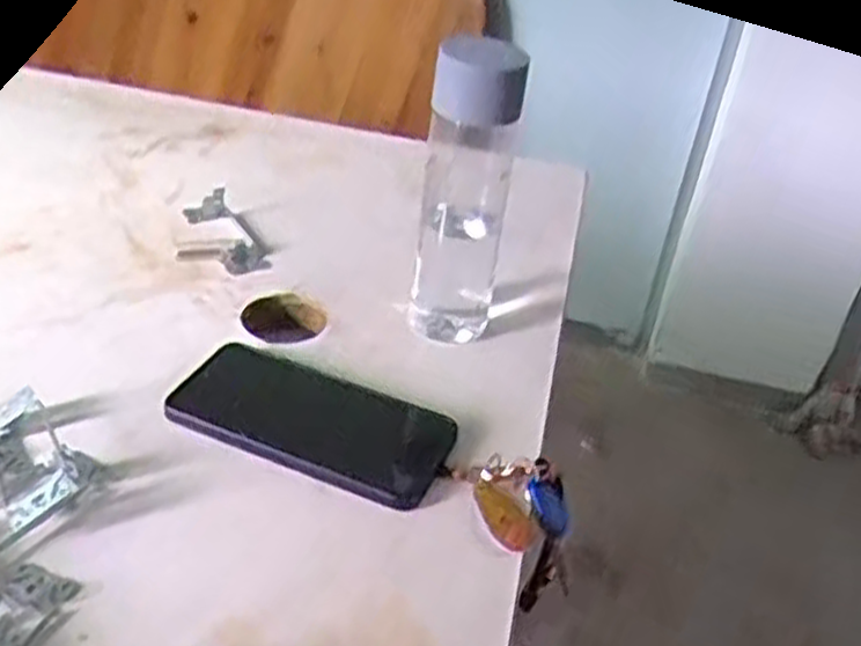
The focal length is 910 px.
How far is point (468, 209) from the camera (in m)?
0.585
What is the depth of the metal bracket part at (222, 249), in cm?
71.3
